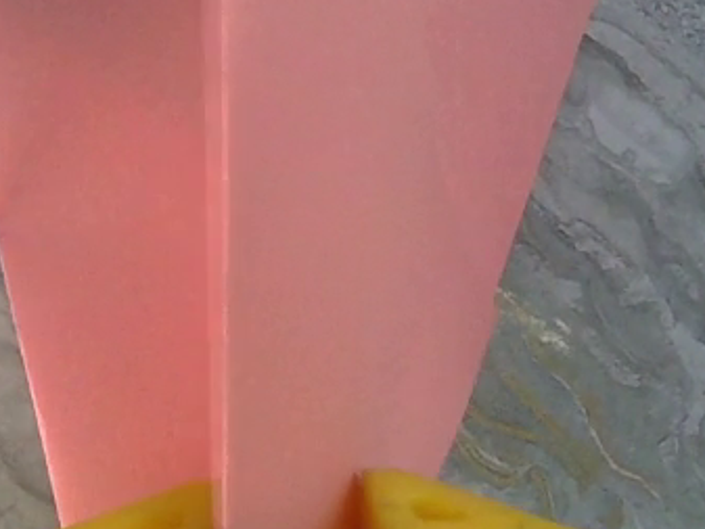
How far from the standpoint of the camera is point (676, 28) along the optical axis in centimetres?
17.1

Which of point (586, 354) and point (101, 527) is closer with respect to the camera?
point (101, 527)

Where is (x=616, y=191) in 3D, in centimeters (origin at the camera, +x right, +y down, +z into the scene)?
(4.9, -1.4, 15.5)

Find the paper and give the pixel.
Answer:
[342,59]

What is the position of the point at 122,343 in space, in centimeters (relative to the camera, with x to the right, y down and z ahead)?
(-3.0, 1.0, 10.6)

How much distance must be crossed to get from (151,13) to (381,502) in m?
0.07

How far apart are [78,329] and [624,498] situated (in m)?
0.09

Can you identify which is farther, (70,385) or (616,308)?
(616,308)

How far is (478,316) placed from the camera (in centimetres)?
13.2

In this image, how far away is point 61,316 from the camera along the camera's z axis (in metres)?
0.11

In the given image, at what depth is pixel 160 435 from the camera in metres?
0.10

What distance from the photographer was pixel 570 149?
15.3 cm

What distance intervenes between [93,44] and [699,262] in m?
0.12

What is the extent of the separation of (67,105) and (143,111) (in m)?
0.01

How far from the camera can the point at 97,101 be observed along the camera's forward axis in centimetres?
11.2

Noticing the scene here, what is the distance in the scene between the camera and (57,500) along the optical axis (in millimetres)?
106

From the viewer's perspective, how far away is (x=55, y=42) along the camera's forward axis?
0.372 ft

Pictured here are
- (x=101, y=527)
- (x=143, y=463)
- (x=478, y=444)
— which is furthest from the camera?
(x=478, y=444)
